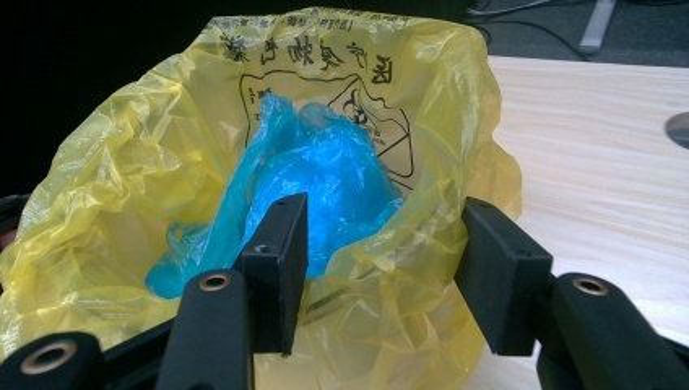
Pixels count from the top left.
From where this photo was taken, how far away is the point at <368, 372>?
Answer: 9.1 cm.
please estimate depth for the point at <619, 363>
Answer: 4.9 cm.
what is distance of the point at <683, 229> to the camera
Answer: 22.8 cm.
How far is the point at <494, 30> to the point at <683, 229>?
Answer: 172.4 cm.
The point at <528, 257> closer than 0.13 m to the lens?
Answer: Yes.
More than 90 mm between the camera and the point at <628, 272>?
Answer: Yes.
